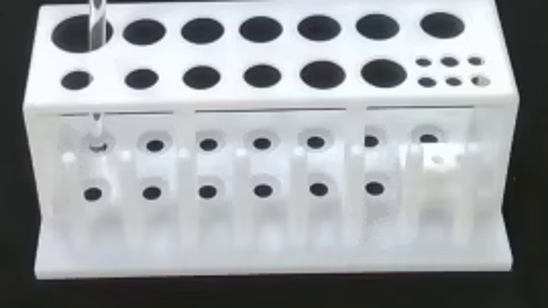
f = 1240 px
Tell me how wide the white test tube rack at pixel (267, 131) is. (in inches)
5.2
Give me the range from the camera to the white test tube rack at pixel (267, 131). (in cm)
58.3
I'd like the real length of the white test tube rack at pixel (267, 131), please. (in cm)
22.7
